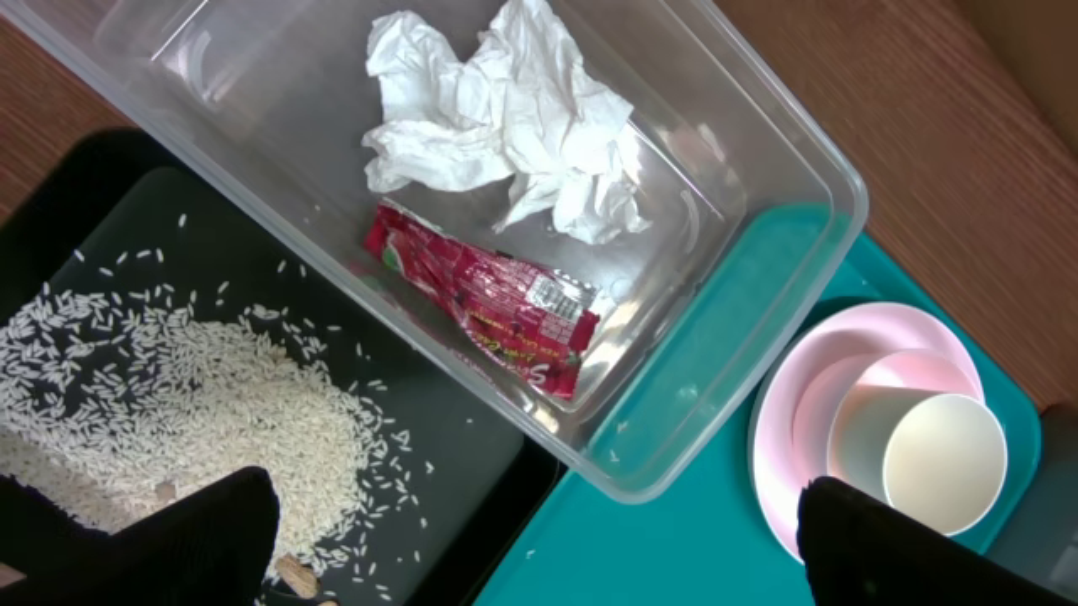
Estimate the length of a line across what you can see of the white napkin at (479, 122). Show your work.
Real size ~ 11.8 cm
Edges: (386, 122), (625, 122)
Size in the image = 625 - 386 = 239 px
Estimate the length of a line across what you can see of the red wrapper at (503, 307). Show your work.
Real size ~ 13.1 cm
Edges: (367, 239), (585, 348)
Size in the image = sqrt((585 - 367)**2 + (348 - 239)**2) = 244 px
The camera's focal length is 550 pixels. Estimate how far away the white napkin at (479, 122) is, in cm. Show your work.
Distance from the camera = focal length * real size / size in the image = 550 * 11.8 / 239 = 27.2 cm
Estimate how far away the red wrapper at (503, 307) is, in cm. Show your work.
Distance from the camera = focal length * real size / size in the image = 550 * 13.1 / 244 = 29.5 cm
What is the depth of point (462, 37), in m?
0.301
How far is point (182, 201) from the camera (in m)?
0.277
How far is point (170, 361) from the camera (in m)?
0.281
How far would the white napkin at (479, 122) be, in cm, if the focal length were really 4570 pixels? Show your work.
Distance from the camera = focal length * real size / size in the image = 4570 * 11.8 / 239 = 225.6 cm
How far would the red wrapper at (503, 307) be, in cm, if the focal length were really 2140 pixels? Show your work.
Distance from the camera = focal length * real size / size in the image = 2140 * 13.1 / 244 = 114.9 cm
